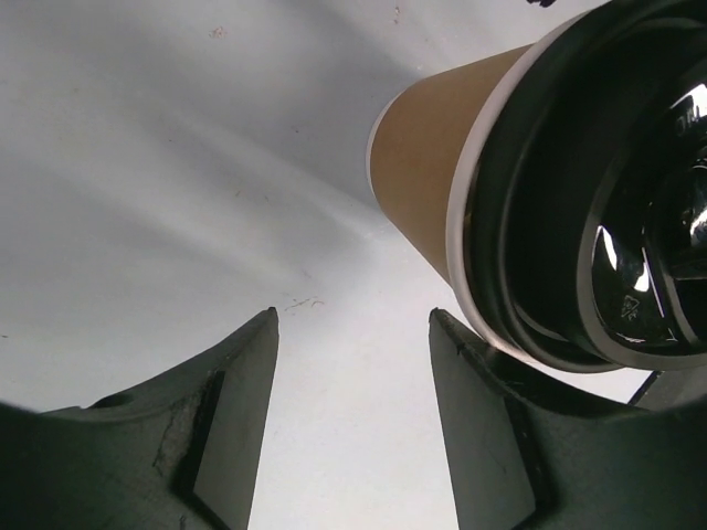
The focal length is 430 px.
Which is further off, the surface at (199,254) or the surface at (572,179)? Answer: The surface at (199,254) lies farther out.
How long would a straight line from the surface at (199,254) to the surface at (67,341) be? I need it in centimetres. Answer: It comes to 6.0 cm.
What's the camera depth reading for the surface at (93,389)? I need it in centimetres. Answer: The depth is 17.6 cm.
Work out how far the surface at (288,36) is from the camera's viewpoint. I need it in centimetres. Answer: Estimated at 15.4 cm.
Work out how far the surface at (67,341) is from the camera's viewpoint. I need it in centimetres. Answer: 16.6 cm, roughly.
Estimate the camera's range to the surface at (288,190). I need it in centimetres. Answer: I'd say 17.3 cm.
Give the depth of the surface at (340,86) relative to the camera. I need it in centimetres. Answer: That's 16.6 cm.
